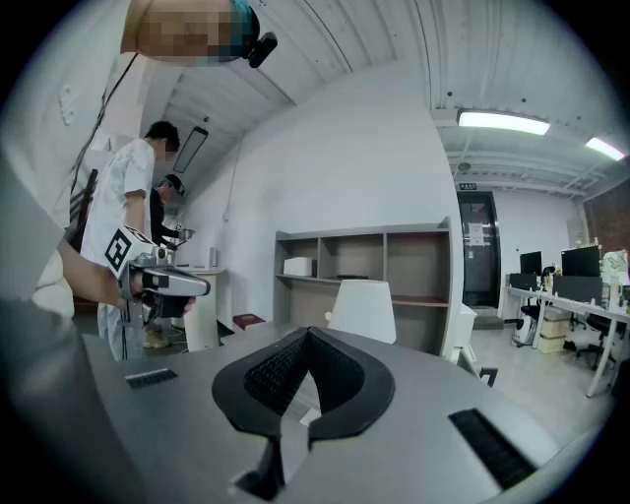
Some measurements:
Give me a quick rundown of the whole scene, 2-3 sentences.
Fisheye view of an office or lab space, with a dark gripper in the foreground over a grey surface. Two people stand on the left near a handheld device, and a mostly empty shelf unit with a white chair in front of it is in the middle. On the right there are desks with monitors and a dark door.

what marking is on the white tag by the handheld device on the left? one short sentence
It has a black-and-white square fiducial-style marker printed on it.

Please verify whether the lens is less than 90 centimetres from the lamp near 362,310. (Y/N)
Y

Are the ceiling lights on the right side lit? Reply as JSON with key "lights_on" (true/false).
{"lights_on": true}

